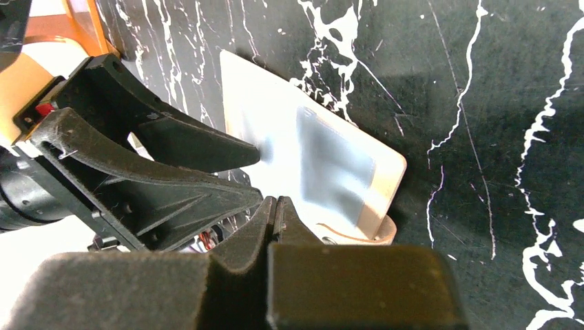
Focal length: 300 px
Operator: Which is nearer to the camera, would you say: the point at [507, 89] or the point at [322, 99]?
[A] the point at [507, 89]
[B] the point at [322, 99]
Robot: A
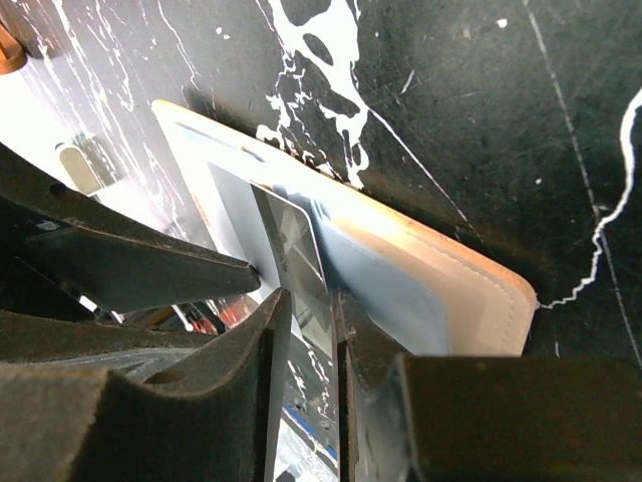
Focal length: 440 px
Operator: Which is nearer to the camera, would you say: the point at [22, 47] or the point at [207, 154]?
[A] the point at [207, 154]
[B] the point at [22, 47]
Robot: A
